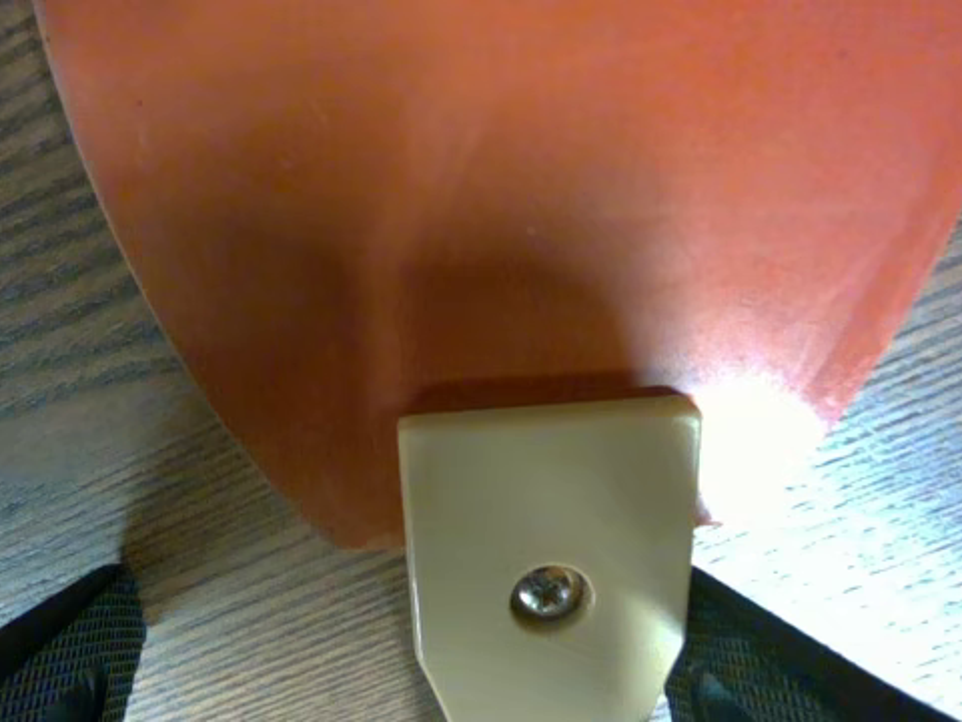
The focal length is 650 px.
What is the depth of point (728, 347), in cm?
8.2
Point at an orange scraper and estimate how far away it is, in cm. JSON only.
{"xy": [534, 233], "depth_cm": 7.7}
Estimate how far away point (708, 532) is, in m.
0.09
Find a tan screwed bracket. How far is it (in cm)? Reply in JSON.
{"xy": [544, 484], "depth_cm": 7.4}
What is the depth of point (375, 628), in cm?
9.7
